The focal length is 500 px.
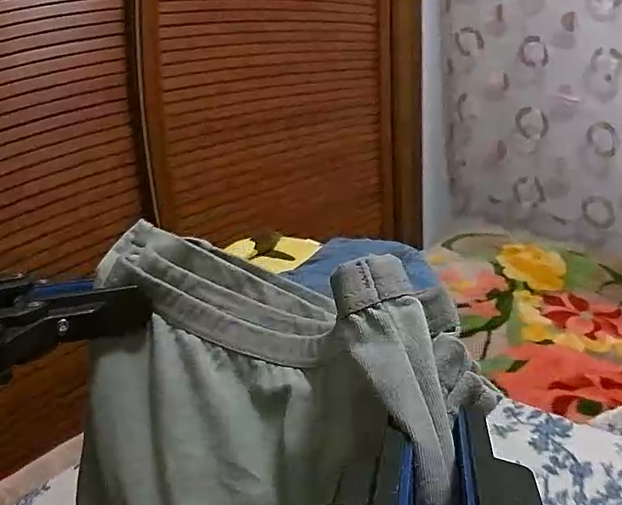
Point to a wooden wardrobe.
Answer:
(35, 30)

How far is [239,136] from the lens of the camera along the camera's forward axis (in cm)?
105.6

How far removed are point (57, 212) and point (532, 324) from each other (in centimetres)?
98.2

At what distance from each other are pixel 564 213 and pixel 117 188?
1758 mm

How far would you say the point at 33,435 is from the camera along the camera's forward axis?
83.5 centimetres

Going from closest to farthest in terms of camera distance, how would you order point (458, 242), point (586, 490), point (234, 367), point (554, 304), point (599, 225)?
point (234, 367) → point (586, 490) → point (554, 304) → point (458, 242) → point (599, 225)

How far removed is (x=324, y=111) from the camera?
1206mm

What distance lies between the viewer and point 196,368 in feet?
0.611

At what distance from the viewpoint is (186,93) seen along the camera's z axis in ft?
3.087

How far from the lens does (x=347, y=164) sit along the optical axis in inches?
51.20

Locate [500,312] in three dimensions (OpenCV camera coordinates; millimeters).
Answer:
(414, 131, 1045)

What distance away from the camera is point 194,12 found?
0.902 metres

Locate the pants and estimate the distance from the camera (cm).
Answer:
(213,392), 18.0 cm

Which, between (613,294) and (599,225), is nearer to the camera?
(613,294)

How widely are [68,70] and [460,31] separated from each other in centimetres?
179.5

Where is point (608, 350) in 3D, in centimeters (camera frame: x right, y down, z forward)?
(59.8, 19.6, 88.0)

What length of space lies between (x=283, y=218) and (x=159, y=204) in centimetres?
33.0

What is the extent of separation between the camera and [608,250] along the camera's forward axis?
1820 mm

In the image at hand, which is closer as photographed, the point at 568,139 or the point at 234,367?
the point at 234,367
